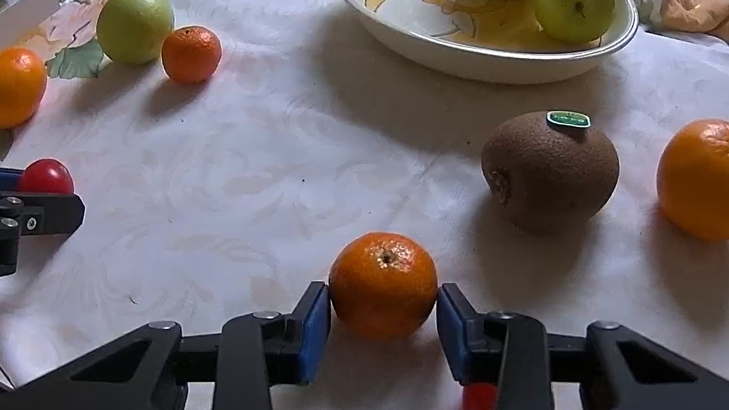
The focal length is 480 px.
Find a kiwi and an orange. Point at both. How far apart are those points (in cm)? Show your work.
Kiwi: pixel (549, 176), depth ≈ 16.7 cm
Orange: pixel (712, 170), depth ≈ 16.2 cm
Offset across the image ≈ 7.5 cm
Depth offset = 16.7 - 16.2 = 0.5 cm
Total distance = √(offset across the image² + depth offset²) = √(7.5² + 0.5²) = 7.5 cm
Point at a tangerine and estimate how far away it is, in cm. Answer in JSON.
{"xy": [9, 81], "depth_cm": 21.5}
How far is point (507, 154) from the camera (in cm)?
17.6
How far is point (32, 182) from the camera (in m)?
0.178
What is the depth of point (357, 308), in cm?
13.1
